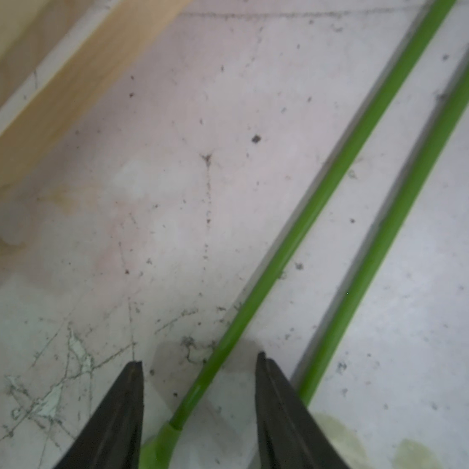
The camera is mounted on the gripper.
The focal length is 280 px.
Give the distance from the end effector fingertips to the floor stems at (293, 234).
=> 55 mm in a straight line.
